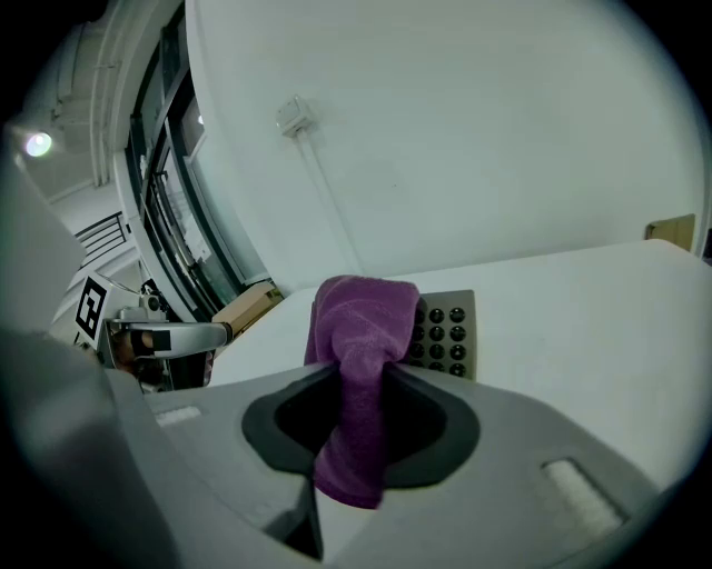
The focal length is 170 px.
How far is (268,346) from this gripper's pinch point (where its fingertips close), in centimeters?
32.7

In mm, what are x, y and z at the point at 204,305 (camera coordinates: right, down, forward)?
(-2102, 315, 1806)

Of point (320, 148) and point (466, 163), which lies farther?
point (320, 148)

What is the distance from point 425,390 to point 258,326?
1.780 ft

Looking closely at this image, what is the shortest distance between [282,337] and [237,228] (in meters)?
1.131

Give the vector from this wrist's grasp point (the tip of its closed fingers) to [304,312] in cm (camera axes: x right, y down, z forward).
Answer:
(-13.7, 2.9, 32.4)

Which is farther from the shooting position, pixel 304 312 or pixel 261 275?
pixel 261 275

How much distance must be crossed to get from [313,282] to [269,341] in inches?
10.81

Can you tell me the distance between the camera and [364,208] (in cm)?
41.3

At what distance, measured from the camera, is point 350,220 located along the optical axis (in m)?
0.443

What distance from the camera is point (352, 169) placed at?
37.2 cm

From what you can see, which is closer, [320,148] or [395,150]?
[395,150]

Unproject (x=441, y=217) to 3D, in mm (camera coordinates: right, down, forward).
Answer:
(194, -153, 359)

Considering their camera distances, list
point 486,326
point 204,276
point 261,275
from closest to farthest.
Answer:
point 486,326 → point 261,275 → point 204,276

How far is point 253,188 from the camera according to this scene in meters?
0.475

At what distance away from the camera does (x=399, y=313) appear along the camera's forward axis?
4.00 inches

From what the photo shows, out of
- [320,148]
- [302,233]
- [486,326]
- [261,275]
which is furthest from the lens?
[261,275]

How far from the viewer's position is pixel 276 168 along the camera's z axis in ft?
1.388

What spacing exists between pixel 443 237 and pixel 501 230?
5.63 inches

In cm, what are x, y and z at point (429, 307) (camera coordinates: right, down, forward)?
(4.8, 1.7, 10.7)

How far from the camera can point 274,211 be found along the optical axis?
0.499 meters

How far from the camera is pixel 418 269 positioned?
17.31 inches

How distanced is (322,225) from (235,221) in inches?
39.85

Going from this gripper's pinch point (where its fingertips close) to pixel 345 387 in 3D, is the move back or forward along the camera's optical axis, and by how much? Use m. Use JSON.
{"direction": "back", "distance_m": 0.019}

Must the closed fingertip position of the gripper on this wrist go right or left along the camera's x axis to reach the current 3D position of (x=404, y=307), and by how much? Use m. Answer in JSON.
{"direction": "right", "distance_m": 0.036}

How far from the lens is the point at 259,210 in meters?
0.510

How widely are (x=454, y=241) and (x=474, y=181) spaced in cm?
14.7
